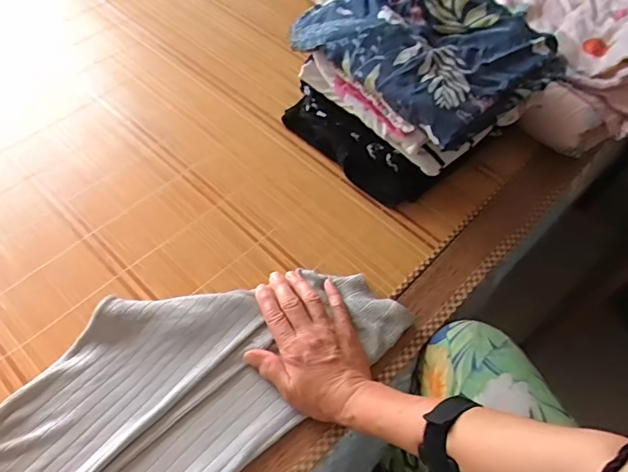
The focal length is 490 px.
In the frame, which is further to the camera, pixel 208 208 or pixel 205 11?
pixel 205 11

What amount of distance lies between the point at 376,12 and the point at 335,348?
39.3cm

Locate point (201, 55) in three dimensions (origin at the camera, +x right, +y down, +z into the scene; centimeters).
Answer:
(-18.4, -29.4, 80.0)

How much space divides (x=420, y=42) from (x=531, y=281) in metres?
0.850

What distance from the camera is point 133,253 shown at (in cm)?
57.4

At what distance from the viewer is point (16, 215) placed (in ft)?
1.932

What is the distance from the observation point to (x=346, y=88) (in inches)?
24.09

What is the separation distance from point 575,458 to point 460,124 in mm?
333

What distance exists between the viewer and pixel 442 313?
0.585 metres

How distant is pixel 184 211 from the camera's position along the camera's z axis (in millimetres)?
620

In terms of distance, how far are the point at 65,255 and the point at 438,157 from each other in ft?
1.515

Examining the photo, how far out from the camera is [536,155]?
69.8 centimetres

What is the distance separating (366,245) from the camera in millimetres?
623

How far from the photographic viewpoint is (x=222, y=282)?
0.572 metres

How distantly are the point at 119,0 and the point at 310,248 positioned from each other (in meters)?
0.613

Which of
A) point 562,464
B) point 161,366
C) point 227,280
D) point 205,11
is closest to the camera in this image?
point 562,464

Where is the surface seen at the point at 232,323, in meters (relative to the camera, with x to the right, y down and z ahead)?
(-0.089, 0.095, 0.528)

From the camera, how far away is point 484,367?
1.666 feet

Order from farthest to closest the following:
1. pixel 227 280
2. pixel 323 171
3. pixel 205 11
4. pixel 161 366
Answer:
pixel 205 11 → pixel 323 171 → pixel 227 280 → pixel 161 366

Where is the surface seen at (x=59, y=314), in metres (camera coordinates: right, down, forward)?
(-0.284, 0.087, 0.522)

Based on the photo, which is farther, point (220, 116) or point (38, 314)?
point (220, 116)

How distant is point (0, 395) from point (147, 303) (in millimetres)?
169
